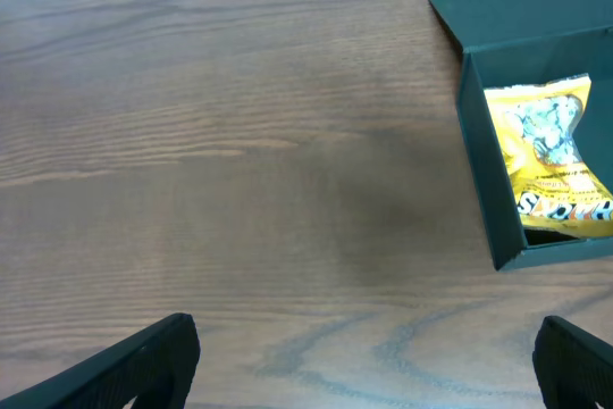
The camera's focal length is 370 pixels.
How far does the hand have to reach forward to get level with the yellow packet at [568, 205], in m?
Something like 0.203 metres.

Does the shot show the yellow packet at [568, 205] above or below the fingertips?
The yellow packet at [568, 205] appears above the fingertips in the shot.

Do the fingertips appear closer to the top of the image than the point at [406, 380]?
Yes.

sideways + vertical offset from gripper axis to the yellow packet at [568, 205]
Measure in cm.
To center the yellow packet at [568, 205] on the tool axis, the gripper moves 17.1 centimetres to the right and 6.2 centimetres down.

